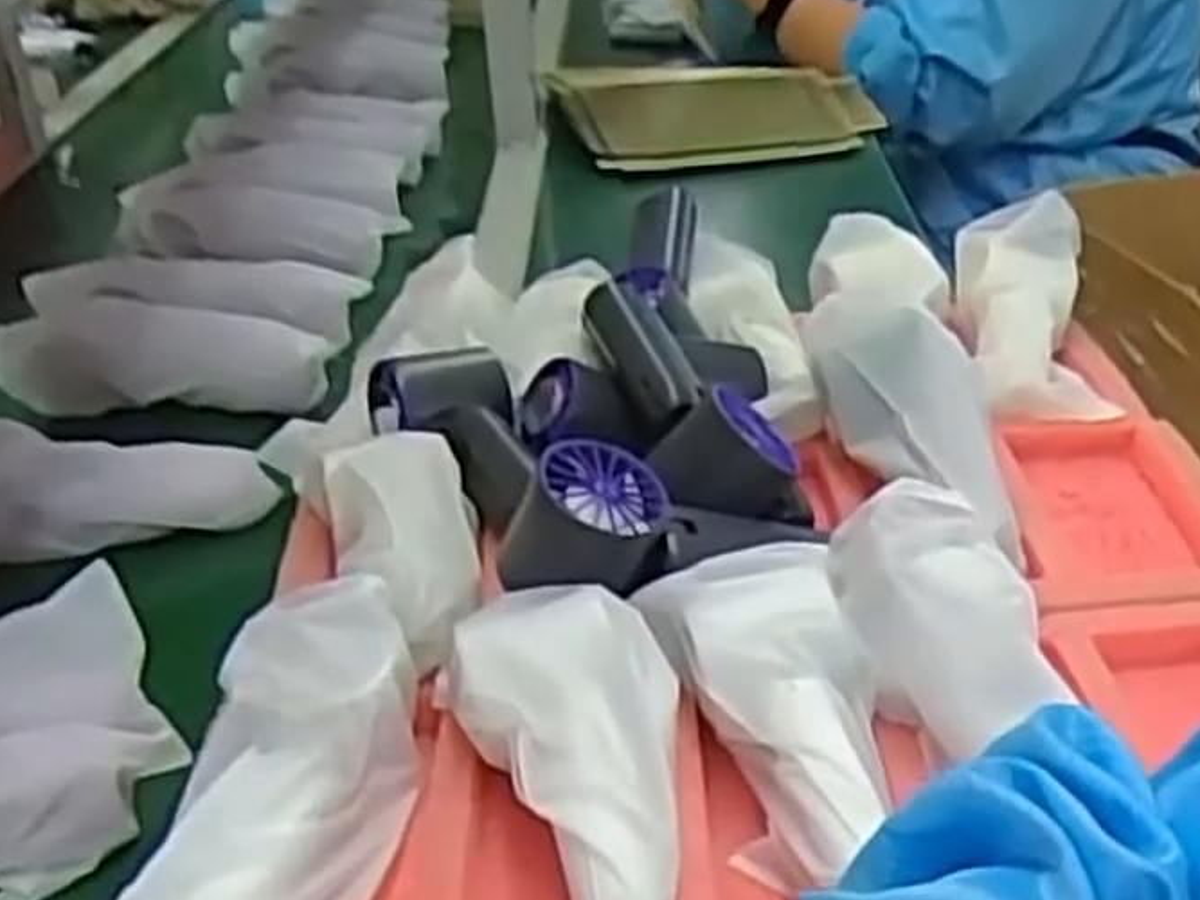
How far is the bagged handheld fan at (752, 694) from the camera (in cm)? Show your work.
Edge pixels: (712, 558), (837, 880)
Real size ≈ 12.6 cm
Apparent size = √((837 − 712)² + (880 − 558)²) = 345 px
Focal length ≈ 1430 px
Depth = focal length × real size ÷ apparent size = 1430 × 12.6 ÷ 345 = 52.2 cm
